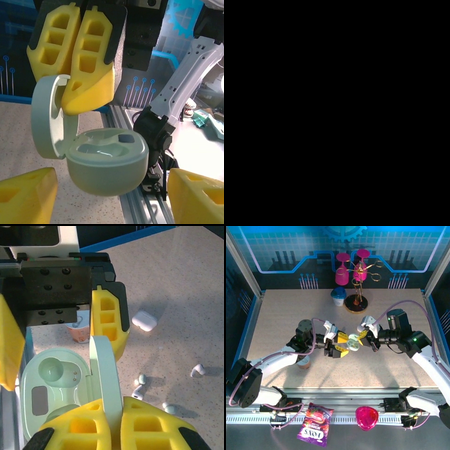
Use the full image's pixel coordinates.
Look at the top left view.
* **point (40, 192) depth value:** 7.4 centimeters.
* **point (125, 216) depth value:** 35.0 centimeters.
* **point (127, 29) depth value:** 14.1 centimeters.
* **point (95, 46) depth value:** 10.8 centimeters.
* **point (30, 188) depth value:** 6.8 centimeters.
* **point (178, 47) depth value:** 67.8 centimeters.
